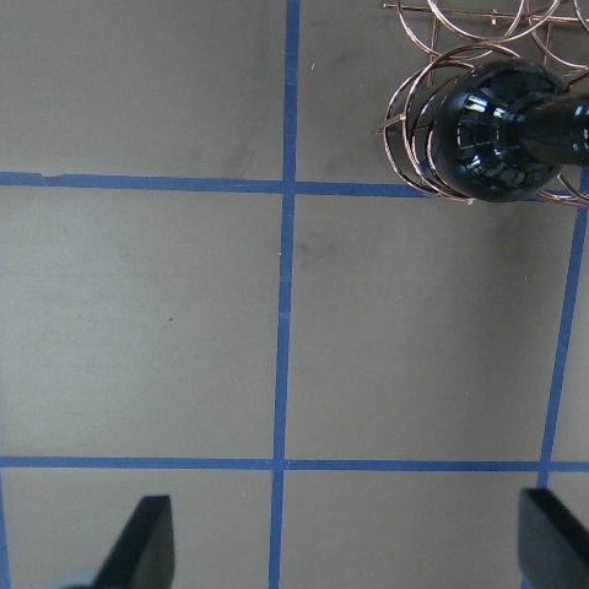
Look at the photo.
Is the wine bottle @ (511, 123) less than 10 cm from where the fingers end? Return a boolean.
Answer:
False
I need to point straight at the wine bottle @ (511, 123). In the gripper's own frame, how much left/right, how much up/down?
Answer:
Right: 8.4 cm, up: 12.7 cm
